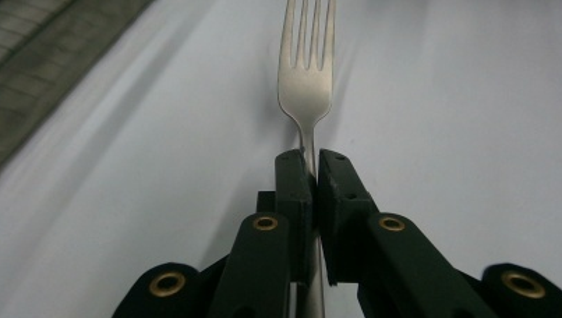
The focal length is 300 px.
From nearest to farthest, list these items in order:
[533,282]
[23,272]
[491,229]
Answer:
[533,282]
[23,272]
[491,229]

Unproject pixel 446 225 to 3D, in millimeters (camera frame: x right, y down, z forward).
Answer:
(70, 28, 127)

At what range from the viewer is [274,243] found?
0.063 meters

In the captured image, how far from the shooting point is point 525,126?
0.515 ft

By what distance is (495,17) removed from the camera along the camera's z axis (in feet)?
0.658

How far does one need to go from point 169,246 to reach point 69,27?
10.1 centimetres

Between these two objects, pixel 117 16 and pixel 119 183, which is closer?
pixel 119 183

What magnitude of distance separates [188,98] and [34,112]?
0.205 feet

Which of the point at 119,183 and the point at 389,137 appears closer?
the point at 119,183

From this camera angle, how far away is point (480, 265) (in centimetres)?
12.0

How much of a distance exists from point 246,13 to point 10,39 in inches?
4.48

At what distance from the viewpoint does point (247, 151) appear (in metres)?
0.135

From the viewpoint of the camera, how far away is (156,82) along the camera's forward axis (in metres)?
0.149

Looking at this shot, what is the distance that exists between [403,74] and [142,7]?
15.0cm

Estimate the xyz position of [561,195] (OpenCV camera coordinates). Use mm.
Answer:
(130, 17, 139)

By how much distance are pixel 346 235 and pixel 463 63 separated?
156 millimetres

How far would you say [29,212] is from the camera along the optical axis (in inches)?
4.51

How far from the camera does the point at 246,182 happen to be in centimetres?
12.8

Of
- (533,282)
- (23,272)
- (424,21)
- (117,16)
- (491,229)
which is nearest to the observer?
(533,282)

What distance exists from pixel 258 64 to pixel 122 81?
0.224 feet

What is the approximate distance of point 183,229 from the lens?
0.383 feet

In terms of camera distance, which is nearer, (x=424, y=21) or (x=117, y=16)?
(x=117, y=16)

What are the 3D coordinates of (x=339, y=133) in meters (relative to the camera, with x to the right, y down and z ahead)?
(0.028, -0.012, 0.145)
